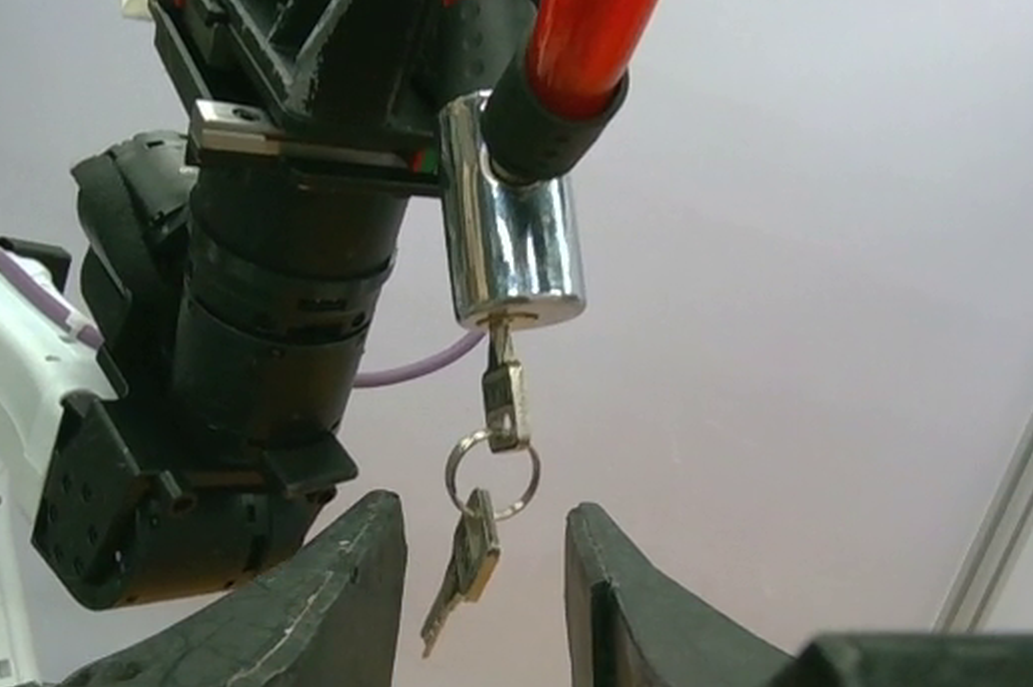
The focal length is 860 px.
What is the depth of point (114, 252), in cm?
27.5
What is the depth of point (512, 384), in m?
0.150
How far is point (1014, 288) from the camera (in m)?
0.772
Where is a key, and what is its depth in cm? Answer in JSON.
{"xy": [474, 556], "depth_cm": 15.8}
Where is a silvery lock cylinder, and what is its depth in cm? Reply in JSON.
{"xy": [510, 234], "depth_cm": 14.4}
